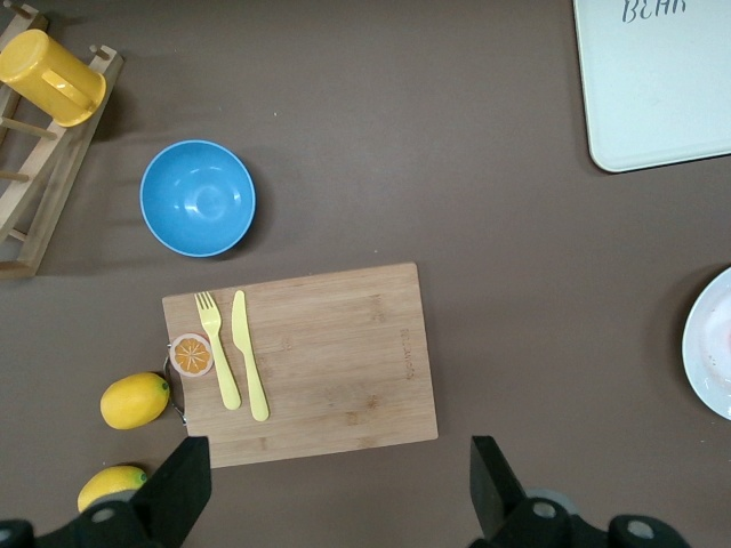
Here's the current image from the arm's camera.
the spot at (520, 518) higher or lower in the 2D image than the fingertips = lower
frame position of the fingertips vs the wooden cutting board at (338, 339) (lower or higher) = lower
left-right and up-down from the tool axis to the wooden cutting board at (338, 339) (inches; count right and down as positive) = [-1, 2]
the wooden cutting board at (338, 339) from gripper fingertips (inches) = 16
